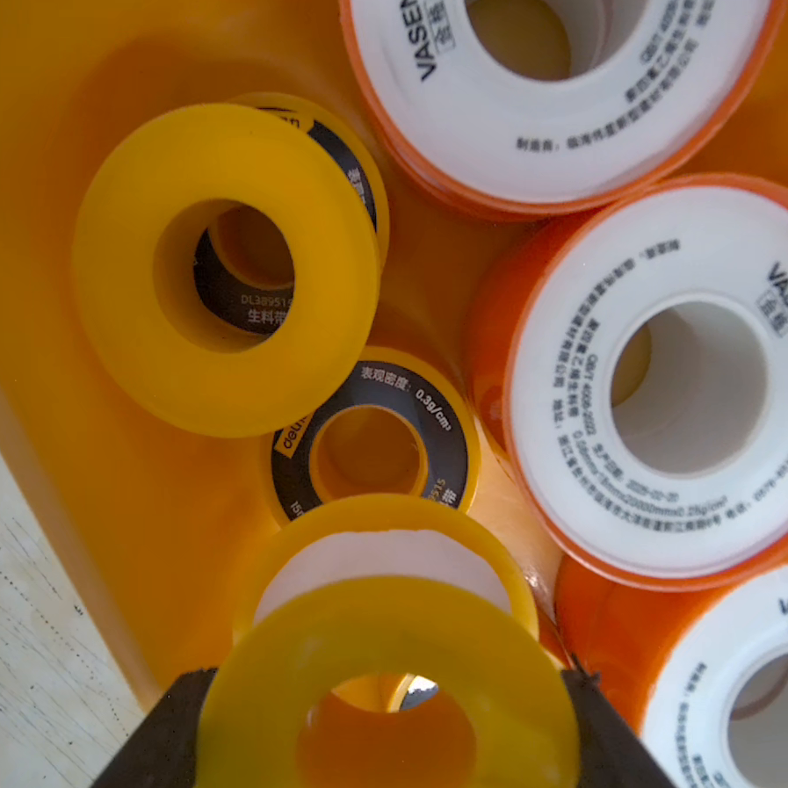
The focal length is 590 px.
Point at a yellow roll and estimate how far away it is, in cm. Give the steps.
Location: (206, 160)
Edge pixels: (92, 343), (357, 195)
Apparent size = √((357 - 92)² + (343 - 195)²) = 304 px
Actual size ≈ 5.5 cm
Distance from the camera = focal length × actual size / apparent size = 590 × 5.5 / 304 = 10.7 cm
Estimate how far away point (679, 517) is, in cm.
10.6
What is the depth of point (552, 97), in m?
0.10
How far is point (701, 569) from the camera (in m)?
0.11
